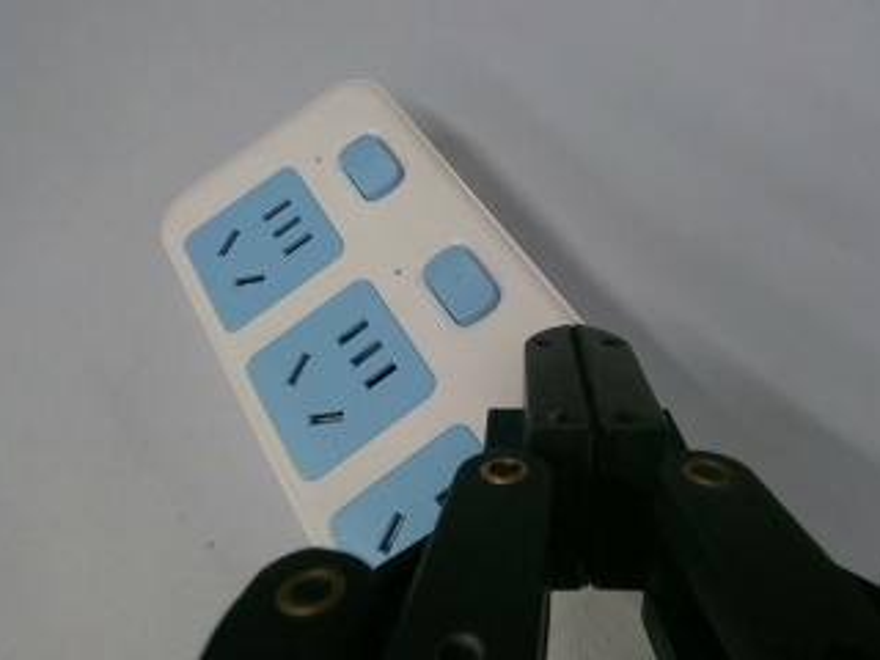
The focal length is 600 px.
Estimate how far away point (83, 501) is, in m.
0.165
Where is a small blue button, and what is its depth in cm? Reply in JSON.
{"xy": [372, 169], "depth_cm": 14.4}
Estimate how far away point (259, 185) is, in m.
0.152
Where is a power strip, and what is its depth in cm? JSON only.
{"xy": [372, 295], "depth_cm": 13.3}
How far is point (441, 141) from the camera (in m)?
0.182
